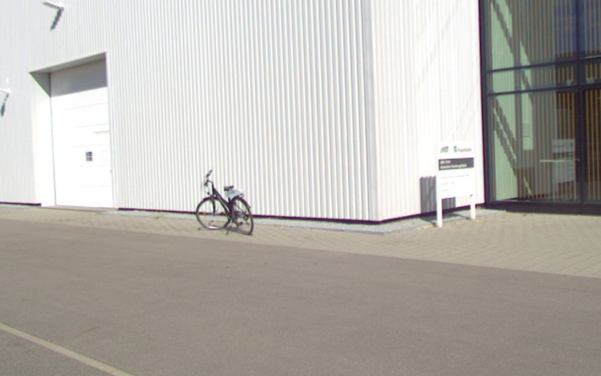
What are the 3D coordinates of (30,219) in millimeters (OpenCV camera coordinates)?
(-7473, 846, 18337)

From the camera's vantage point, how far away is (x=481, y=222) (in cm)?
1252

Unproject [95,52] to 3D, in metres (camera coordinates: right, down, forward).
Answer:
(-5.75, -3.73, 18.41)

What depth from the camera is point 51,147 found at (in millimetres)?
22159

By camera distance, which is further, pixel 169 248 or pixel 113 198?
pixel 113 198

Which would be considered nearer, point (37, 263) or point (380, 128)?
point (37, 263)

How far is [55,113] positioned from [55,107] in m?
0.21

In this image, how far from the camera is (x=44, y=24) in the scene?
2053 centimetres

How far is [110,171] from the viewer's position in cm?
1953

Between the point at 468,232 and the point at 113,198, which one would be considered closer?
the point at 468,232

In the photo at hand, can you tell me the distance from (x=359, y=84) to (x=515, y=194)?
5.85 metres

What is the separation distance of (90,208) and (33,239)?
688 centimetres

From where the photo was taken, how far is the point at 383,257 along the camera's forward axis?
29.5ft

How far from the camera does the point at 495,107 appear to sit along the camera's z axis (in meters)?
14.8

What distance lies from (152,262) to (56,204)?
45.4ft

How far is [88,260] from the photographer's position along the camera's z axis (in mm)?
10423

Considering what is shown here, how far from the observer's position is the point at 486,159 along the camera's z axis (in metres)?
14.2

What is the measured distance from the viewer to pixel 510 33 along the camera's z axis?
50.4ft

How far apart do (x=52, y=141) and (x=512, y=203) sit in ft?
50.5

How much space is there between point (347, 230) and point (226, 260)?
2.85 metres

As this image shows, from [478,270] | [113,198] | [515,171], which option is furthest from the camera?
[113,198]

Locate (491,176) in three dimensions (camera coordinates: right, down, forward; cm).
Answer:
(432, -26, 1463)

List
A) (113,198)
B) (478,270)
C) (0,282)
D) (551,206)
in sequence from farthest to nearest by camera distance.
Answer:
(113,198) → (551,206) → (0,282) → (478,270)
